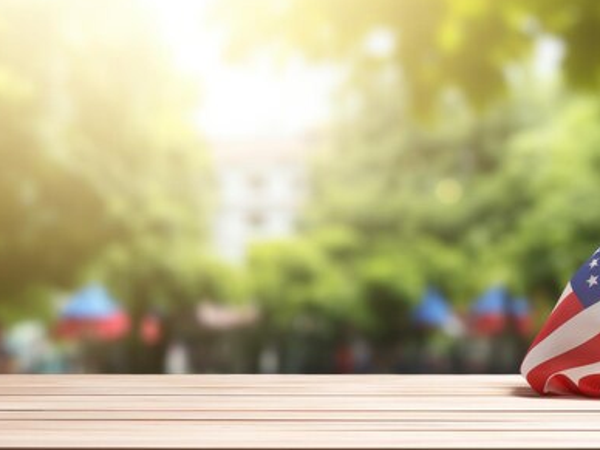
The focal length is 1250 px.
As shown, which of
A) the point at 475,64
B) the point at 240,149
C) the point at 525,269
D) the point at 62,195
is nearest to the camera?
the point at 475,64

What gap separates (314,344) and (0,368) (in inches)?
352

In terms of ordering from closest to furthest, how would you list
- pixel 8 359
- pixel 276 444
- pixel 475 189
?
pixel 276 444 < pixel 475 189 < pixel 8 359

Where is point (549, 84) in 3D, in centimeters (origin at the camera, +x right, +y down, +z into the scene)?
(740, -417, 3712)

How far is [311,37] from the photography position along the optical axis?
7.41 meters

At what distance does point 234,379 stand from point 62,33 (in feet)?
49.7

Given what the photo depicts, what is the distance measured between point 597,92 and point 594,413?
5.27 meters

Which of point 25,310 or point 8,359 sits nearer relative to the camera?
point 25,310

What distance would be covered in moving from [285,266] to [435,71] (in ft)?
90.0

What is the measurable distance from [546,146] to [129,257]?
10658mm

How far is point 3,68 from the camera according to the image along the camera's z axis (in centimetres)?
1682

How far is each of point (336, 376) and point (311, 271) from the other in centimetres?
3095

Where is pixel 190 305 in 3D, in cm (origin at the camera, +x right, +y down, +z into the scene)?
(-255, 188, 2920)

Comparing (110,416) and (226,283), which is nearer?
(110,416)

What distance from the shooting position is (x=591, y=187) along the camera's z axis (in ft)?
84.1

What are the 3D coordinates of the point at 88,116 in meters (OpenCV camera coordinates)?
(-3.21, -1.64, 18.97)

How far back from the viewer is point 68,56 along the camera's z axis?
17.8m

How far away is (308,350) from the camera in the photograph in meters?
34.1

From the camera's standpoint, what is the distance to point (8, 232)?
55.8 feet

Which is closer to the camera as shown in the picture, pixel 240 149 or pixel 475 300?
pixel 475 300

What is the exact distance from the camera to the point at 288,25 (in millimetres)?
7352

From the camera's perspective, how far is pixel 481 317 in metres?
34.6

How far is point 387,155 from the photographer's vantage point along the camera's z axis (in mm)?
37647
